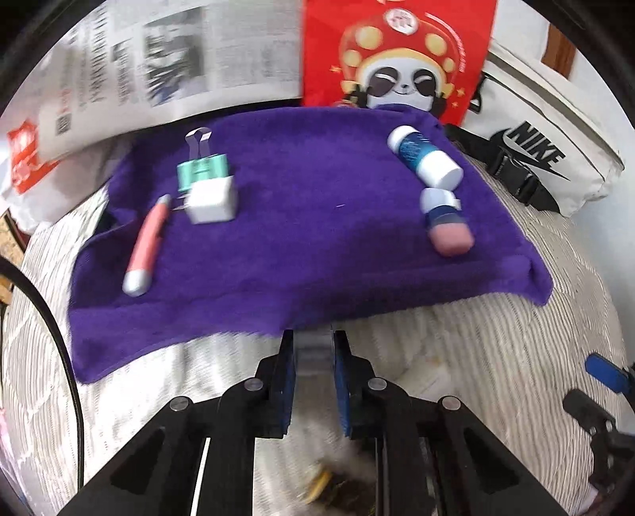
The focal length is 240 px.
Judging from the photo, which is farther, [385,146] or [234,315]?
[385,146]

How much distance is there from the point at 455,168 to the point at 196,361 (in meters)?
0.246

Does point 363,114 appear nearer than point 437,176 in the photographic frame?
No

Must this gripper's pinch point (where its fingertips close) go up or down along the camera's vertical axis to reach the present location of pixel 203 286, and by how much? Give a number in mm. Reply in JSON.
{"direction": "up", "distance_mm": 27}

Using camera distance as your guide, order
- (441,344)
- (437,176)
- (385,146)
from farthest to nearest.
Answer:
(385,146) > (437,176) > (441,344)

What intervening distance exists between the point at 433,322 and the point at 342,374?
0.090 meters

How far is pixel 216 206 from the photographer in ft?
0.504

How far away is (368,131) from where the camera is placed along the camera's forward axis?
0.227 meters

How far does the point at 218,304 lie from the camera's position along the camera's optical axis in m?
0.108

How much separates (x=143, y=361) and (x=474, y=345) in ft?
0.727

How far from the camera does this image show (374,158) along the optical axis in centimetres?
21.9

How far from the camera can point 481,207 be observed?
172mm

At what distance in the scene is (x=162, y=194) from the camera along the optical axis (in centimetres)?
18.4

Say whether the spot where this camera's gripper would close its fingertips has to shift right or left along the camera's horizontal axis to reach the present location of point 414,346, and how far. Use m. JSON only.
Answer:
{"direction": "right", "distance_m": 0.063}

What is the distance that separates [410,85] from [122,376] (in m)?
0.382

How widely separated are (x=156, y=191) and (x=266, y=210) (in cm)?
11.7

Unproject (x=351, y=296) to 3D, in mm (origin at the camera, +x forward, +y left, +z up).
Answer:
(113, -18, -10)

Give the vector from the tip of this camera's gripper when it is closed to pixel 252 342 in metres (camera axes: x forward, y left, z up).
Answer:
(0.004, 0.035, -0.004)

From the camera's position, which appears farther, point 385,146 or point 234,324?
point 385,146

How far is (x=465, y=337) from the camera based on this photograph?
13.9 centimetres

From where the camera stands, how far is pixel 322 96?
8.34 inches

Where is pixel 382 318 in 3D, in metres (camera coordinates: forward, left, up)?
(0.145, -0.043, -0.026)

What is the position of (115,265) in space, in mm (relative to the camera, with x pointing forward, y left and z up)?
(138, 148, 7)

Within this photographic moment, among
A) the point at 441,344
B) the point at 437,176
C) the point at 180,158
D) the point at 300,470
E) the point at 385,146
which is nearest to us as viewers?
the point at 300,470

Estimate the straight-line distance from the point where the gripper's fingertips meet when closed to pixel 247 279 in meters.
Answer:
0.055

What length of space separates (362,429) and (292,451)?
0.222 ft

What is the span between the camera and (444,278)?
0.118 meters
